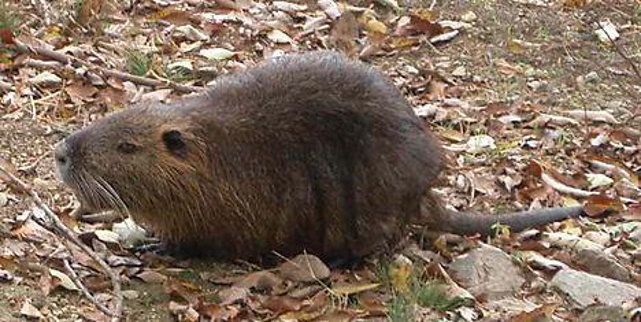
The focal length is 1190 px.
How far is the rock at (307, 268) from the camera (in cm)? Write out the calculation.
Edge pixels: (278, 269), (330, 269)
Actual size ~ 20.4 cm
Size in the image = 330 - 278 = 52 px
Distance from the camera = focal length * actual size / size in the image = 1190 * 20.4 / 52 = 466.8 cm
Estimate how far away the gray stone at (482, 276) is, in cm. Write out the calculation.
Edge pixels: (464, 253), (514, 294)
Actual size ~ 25.7 cm
Size in the image = sqrt((514 - 464)**2 + (294 - 253)**2) = 65 px
Distance from the camera = focal length * actual size / size in the image = 1190 * 25.7 / 65 = 470.5 cm
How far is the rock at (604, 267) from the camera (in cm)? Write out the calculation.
Edge pixels: (571, 257), (629, 272)
Actual size ~ 24.9 cm
Size in the image = sqrt((629 - 571)**2 + (272 - 257)**2) = 60 px
Distance from the camera = focal length * actual size / size in the image = 1190 * 24.9 / 60 = 493.9 cm
